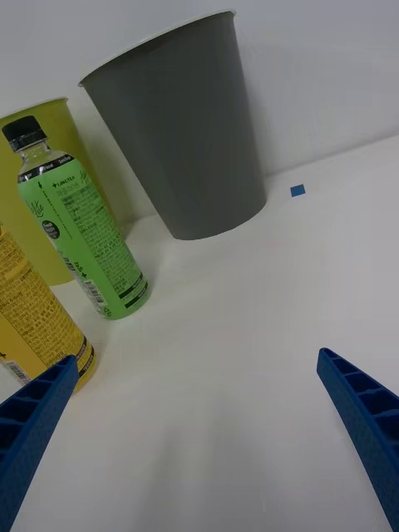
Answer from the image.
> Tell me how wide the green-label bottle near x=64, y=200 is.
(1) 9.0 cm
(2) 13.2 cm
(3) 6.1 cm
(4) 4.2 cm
3
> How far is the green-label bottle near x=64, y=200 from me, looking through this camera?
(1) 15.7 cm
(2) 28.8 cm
2
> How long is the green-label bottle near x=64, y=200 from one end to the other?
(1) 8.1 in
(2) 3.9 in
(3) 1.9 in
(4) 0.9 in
1
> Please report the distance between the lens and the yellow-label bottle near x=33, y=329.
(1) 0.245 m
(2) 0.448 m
1
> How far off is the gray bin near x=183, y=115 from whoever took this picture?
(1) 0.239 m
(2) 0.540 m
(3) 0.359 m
3
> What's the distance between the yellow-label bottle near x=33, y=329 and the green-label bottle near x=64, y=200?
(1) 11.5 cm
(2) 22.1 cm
1
